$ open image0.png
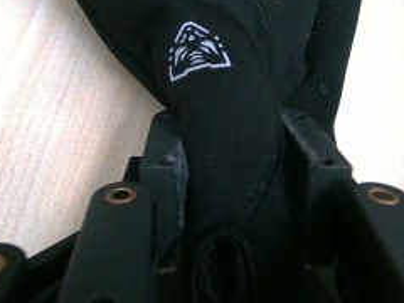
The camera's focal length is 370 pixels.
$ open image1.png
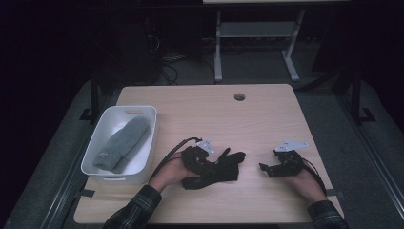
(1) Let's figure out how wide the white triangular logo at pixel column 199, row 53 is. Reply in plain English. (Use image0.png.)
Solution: Measured across, the white triangular logo at pixel column 199, row 53 comes to 1.3 centimetres.
